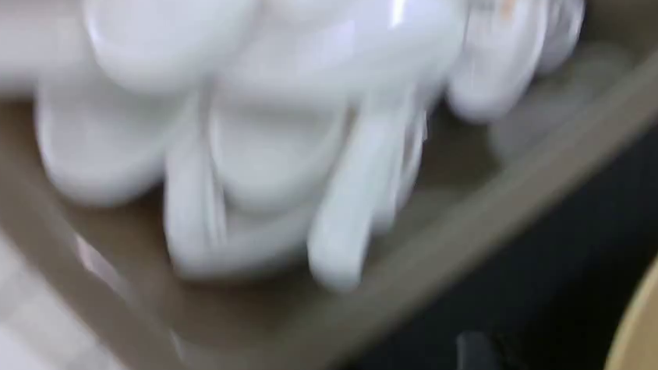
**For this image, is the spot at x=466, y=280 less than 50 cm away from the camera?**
Yep

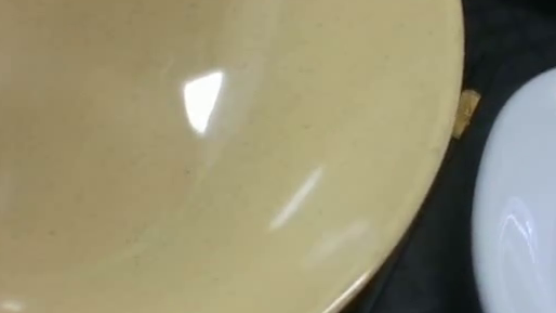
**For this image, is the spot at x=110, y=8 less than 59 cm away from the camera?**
Yep

